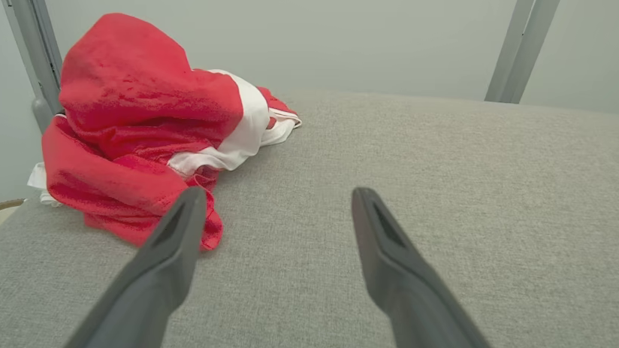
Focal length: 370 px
depth to the surface at column 222, row 185: 12.2 in
the surface at column 343, row 283 ↔ the surface at column 222, row 185 distance: 5.3 in
viewer distance to the garment located at column 139, row 123: 10.4 in
nearer of the surface at column 617, row 74 and the surface at column 343, row 283: the surface at column 343, row 283
